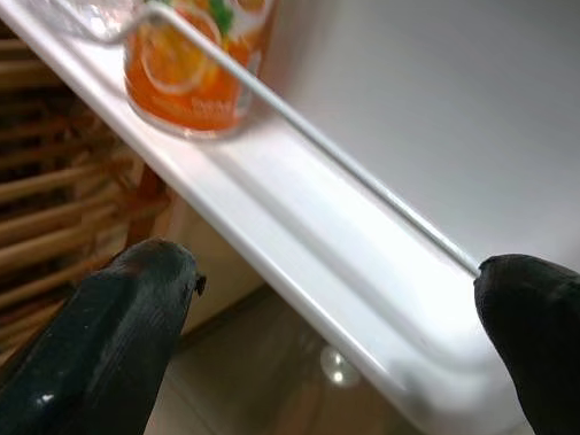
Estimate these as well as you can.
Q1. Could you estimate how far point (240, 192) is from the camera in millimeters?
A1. 208

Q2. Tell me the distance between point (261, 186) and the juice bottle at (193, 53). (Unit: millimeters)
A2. 63

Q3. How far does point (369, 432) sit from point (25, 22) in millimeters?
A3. 909

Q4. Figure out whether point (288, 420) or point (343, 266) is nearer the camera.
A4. point (343, 266)

